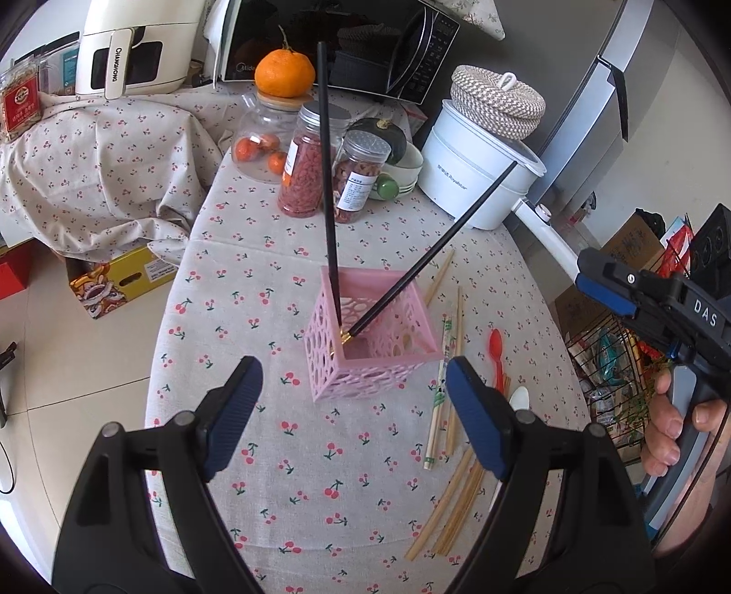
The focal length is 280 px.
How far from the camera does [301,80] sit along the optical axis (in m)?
0.28

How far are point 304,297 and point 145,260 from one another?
0.42 m

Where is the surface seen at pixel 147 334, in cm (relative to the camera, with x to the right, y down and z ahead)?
(-43.9, 10.1, 47.7)

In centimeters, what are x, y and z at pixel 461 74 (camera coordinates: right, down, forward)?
(16.6, -32.5, 31.5)

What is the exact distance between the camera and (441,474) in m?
0.22

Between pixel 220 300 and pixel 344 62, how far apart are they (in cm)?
46.0

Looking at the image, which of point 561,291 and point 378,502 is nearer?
point 378,502

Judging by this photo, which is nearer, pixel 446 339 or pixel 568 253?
pixel 446 339

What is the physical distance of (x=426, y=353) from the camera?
178mm

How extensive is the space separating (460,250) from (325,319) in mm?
327

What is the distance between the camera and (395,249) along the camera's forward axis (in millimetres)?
385

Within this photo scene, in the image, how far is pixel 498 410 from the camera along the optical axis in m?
0.08

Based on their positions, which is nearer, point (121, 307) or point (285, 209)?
point (285, 209)

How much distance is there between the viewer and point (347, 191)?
13.29 inches

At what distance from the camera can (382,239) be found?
1.276 ft

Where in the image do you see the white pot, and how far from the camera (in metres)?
(479, 178), 0.403 metres

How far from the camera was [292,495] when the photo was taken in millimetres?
174

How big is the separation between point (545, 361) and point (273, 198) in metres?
0.48
